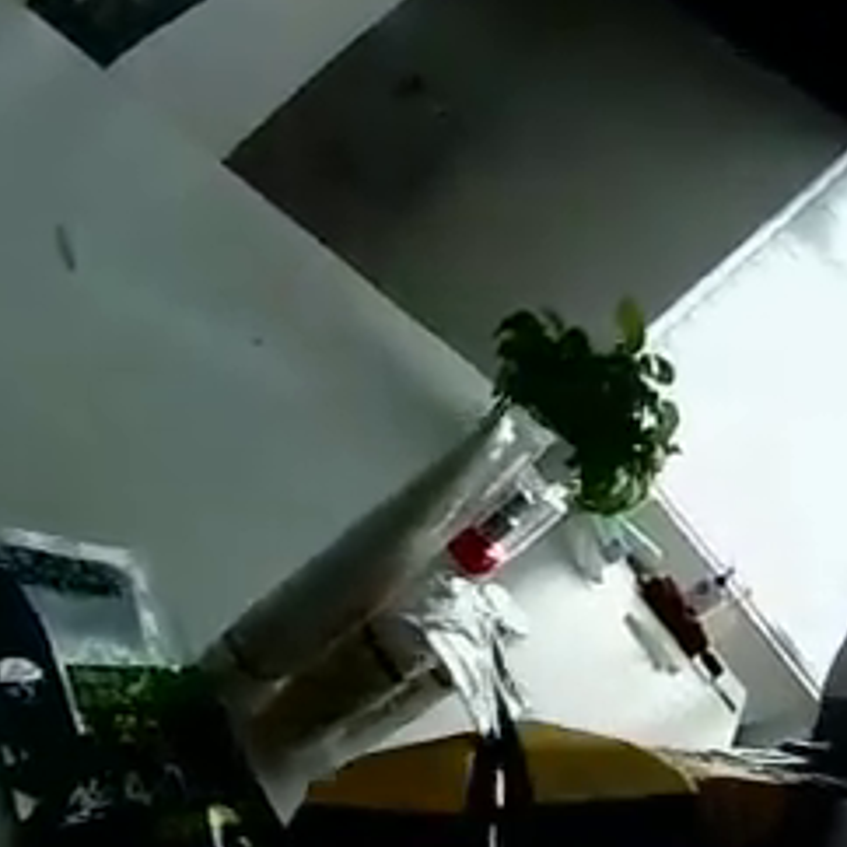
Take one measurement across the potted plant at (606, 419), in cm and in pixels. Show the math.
True size ≈ 35.4 cm
Endpoints: (546, 311), (647, 491)
Size in the image = √((647 − 546)² + (491 − 311)²) = 206 px
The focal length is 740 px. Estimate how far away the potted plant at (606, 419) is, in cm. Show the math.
Depth = focal length × true size ÷ size in the image = 740 × 35.4 ÷ 206 = 127.2 cm
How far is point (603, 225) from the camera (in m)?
2.94
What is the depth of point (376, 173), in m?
3.35
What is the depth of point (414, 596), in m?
0.28
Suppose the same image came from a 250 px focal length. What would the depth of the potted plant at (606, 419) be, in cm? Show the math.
Depth = focal length × true size ÷ size in the image = 250 × 35.4 ÷ 206 = 43.0 cm
